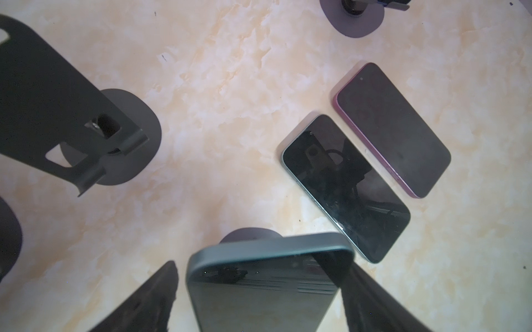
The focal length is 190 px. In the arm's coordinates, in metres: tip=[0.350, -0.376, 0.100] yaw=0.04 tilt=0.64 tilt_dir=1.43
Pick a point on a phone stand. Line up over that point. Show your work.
Phone stand: pixel (104, 127)
Where the gripper would land: (257, 273)
Offset right in the image ~ -0.100 m
Offset up in the image ~ 0.081 m
Image right, in the arm's axes = (cos(yaw), sin(yaw)) = (cos(0.04), sin(0.04)) = (0.999, 0.040)
Image up, in the arm's axes = (-sin(yaw), cos(yaw)) = (-0.040, 0.999)
Move = offset right * image right + offset up * image up = -0.100 * (0.999, 0.040) + 0.081 * (-0.040, 0.999) = (-0.103, 0.077) m
Target = tip + move = (0.350, -0.376) + (-0.103, 0.077) = (0.247, -0.299) m
Length of the move = sqrt((-0.103)**2 + 0.077**2) = 0.129 m
Already lined up (within 0.02 m)? 0.129 >= 0.02, so no
